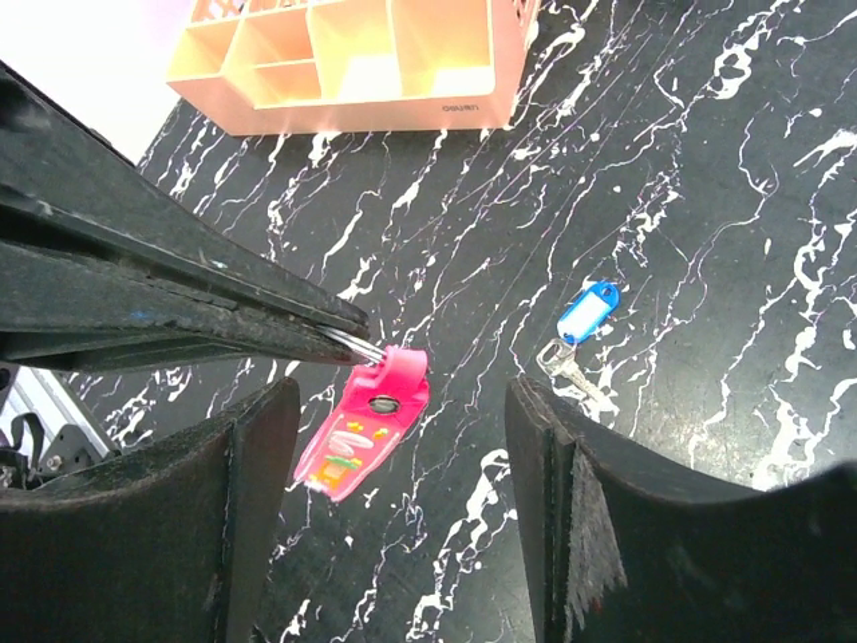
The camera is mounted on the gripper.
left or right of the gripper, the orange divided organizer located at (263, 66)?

Left.

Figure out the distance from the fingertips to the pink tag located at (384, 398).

Roughly 28mm.

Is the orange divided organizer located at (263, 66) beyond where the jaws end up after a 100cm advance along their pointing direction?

No.

